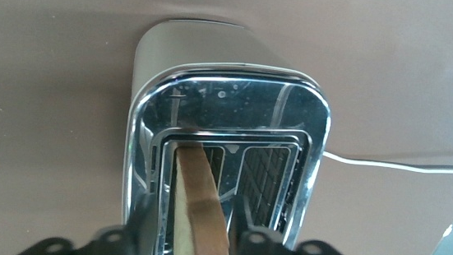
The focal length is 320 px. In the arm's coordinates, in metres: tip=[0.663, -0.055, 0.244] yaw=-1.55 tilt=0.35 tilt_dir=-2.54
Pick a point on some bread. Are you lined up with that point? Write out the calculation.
Bread: at (198, 220)
Spot straight below the gripper: (182, 151)
Offset right in the image ~ 0.003 m
Offset up in the image ~ -0.014 m
Image right, in the arm's axes = (cos(yaw), sin(yaw)) = (cos(-1.55), sin(-1.55)) = (0.021, -1.000)
Image up, in the arm's axes = (-sin(yaw), cos(yaw)) = (1.000, 0.021)
Move = offset right * image right + offset up * image up = 0.003 * (0.021, -1.000) + (-0.014) * (1.000, 0.021) = (-0.014, -0.003) m
Target = tip + move = (0.663, -0.055) + (-0.014, -0.003) = (0.649, -0.058) m
Distance to move = sqrt((-0.014)**2 + (-0.003)**2) = 0.014 m
Lined up (within 0.02 m)? 0.014 < 0.02, so yes
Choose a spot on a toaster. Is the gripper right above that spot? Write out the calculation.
Toaster: at (223, 113)
Spot straight below the gripper: (182, 151)
Offset right in the image ~ 0.029 m
Offset up in the image ~ 0.023 m
Image right, in the arm's axes = (cos(yaw), sin(yaw)) = (cos(-1.55), sin(-1.55)) = (0.021, -1.000)
Image up, in the arm's axes = (-sin(yaw), cos(yaw)) = (1.000, 0.021)
Move = offset right * image right + offset up * image up = 0.029 * (0.021, -1.000) + 0.023 * (1.000, 0.021) = (0.024, -0.029) m
Target = tip + move = (0.663, -0.055) + (0.024, -0.029) = (0.687, -0.084) m
Distance to move = sqrt(0.024**2 + (-0.029)**2) = 0.038 m
Lined up (within 0.02 m)? 0.038 >= 0.02, so no
